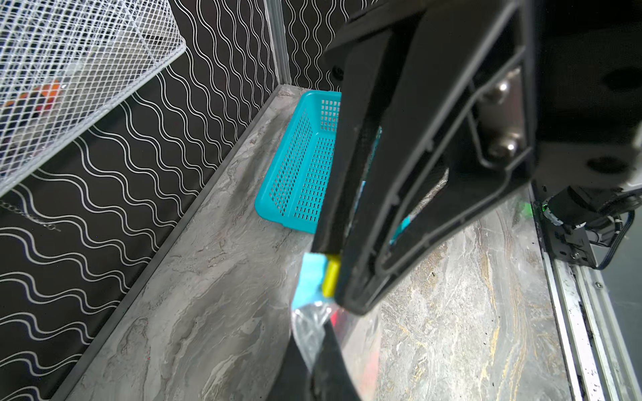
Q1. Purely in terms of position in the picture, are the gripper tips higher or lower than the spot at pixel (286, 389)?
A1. Higher.

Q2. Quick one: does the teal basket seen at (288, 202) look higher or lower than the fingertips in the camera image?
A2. Higher.

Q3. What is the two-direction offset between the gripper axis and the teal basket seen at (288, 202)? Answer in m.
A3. 0.053 meters left and 0.163 meters down.

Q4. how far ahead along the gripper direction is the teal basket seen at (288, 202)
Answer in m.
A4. 0.370 meters.

